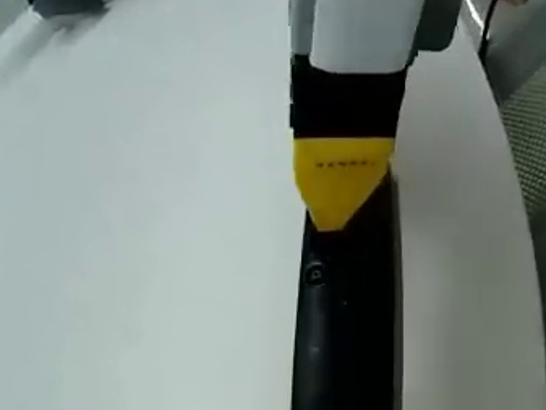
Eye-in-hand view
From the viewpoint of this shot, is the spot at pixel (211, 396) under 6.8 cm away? Nope
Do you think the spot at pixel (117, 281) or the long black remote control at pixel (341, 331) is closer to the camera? The long black remote control at pixel (341, 331)
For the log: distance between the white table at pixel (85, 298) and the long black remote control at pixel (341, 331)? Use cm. 14.0 cm
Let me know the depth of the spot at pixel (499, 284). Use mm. 126 mm
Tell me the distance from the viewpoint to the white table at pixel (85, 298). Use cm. 16.5 cm
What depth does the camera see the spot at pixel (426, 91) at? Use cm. 19.2 cm
